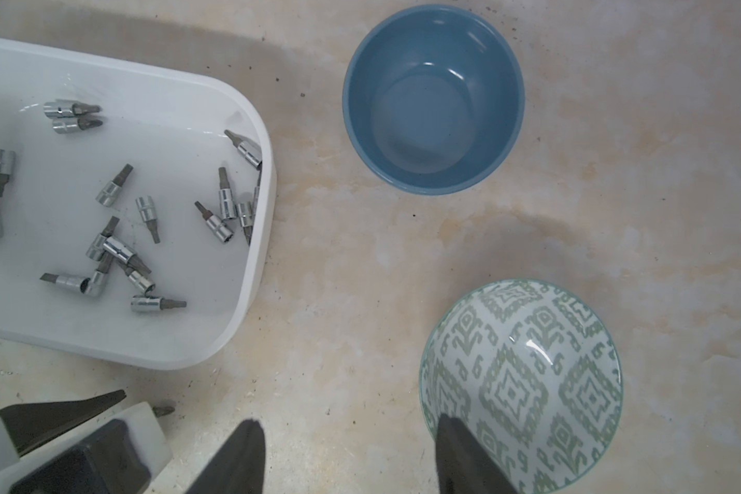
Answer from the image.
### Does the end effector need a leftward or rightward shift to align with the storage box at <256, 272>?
left

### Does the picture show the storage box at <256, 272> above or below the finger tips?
above

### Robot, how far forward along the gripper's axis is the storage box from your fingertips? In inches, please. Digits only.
4.5

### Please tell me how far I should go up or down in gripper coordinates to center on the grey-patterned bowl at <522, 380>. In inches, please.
4.5 down

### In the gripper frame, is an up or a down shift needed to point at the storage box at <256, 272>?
down

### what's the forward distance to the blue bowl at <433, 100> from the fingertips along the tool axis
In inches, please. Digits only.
8.1

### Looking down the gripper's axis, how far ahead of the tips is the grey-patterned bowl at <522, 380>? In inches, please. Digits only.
4.4

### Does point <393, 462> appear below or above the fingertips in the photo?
below

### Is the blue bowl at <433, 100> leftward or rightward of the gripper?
right

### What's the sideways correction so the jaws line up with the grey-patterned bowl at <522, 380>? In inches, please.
4.7 to the right

